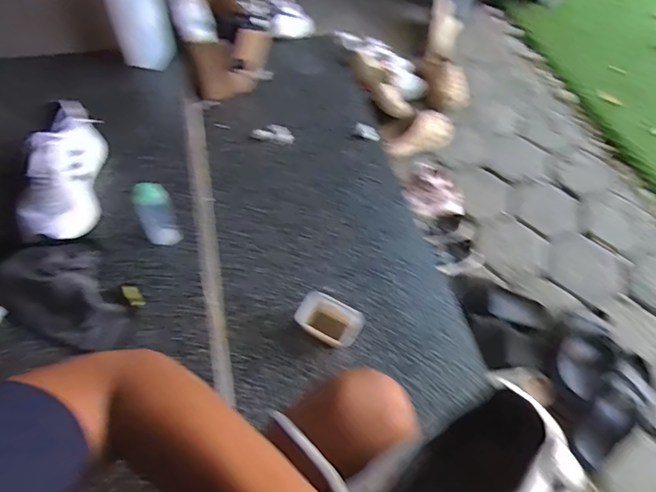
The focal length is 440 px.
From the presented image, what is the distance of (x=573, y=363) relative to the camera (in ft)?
3.261

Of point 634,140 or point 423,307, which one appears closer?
point 423,307

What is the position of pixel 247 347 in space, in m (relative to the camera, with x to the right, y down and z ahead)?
(-0.162, 0.205, 0.880)

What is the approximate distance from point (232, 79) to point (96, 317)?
81.9 cm

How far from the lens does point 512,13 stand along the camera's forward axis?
1965 mm

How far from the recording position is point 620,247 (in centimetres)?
130.4

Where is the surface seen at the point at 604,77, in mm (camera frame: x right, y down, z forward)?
(1038, -631, 1678)

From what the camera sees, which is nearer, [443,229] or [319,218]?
[319,218]

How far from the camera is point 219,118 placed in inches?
51.76

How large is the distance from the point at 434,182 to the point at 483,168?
0.272 meters

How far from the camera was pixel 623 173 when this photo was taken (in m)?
1.483

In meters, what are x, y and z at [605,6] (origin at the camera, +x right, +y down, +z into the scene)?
(1.261, -1.085, 2.036)

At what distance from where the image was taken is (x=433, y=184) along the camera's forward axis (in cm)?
125.6

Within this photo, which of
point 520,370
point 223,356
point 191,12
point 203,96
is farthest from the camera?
point 203,96

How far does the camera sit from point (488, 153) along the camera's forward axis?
145.3 centimetres

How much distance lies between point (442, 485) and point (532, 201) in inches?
50.35

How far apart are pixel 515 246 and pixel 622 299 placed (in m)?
0.312

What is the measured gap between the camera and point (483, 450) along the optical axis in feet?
0.912

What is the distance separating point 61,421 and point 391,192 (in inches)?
39.99

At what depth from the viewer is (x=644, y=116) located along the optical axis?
1574mm

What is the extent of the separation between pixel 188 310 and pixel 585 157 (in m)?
1.424

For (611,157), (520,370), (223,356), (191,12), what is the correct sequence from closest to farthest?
(223,356) < (520,370) < (191,12) < (611,157)

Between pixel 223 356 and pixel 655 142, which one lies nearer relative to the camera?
pixel 223 356
